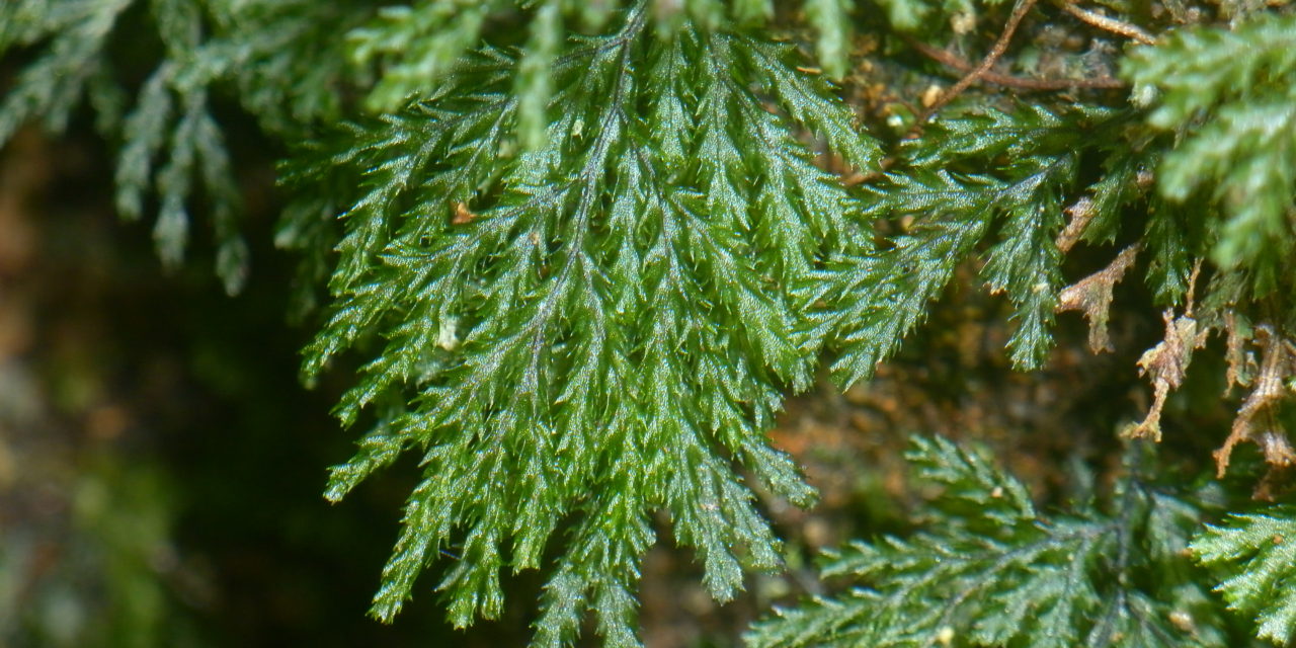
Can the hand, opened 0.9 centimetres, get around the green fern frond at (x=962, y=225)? no
